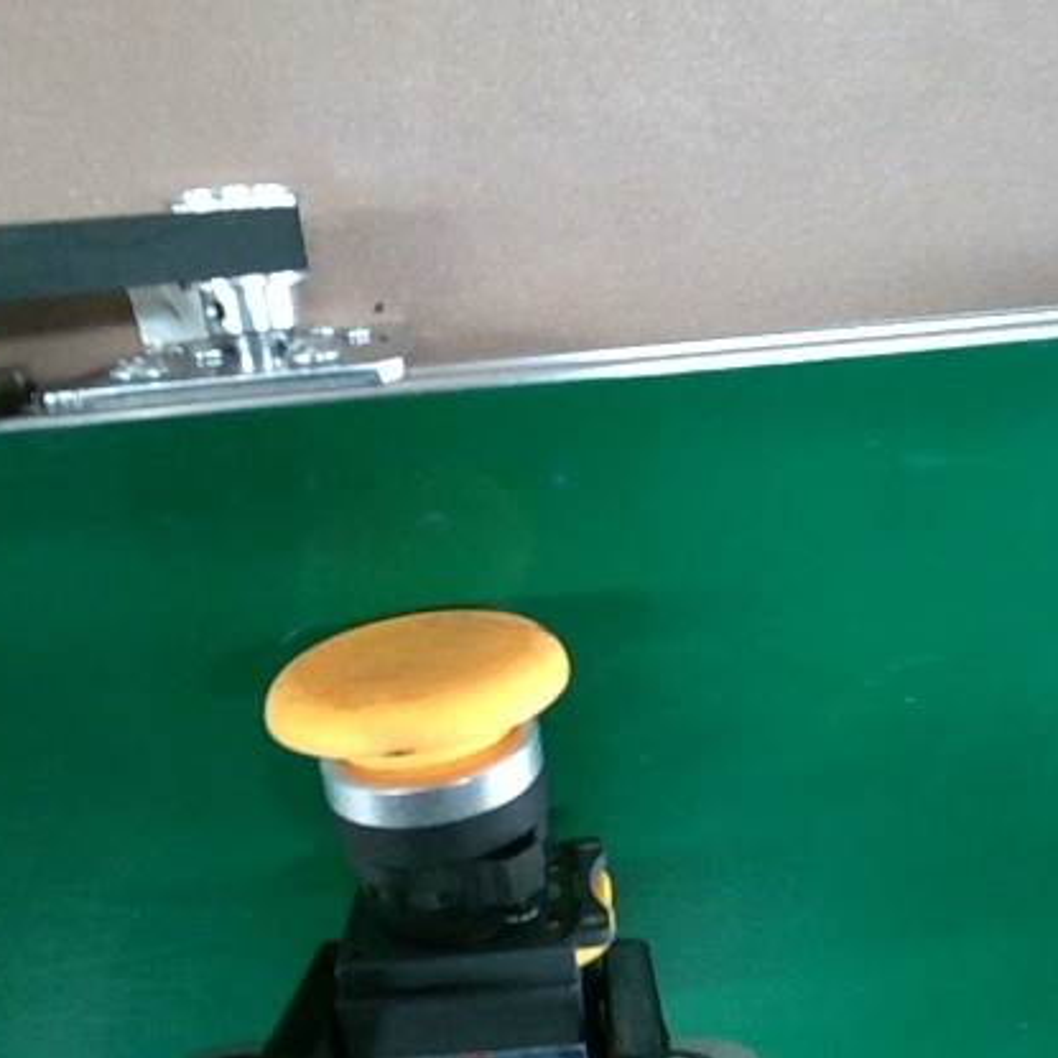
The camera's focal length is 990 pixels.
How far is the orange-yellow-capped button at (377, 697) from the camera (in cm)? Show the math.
Real size: about 3.6 cm
Endpoints: (266, 697), (557, 697)
Size in the image = 557 - 266 = 291 px
Depth = focal length * real size / size in the image = 990 * 3.6 / 291 = 12.2 cm
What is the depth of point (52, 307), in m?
0.185
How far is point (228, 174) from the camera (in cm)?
18.3
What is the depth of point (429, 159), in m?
0.186
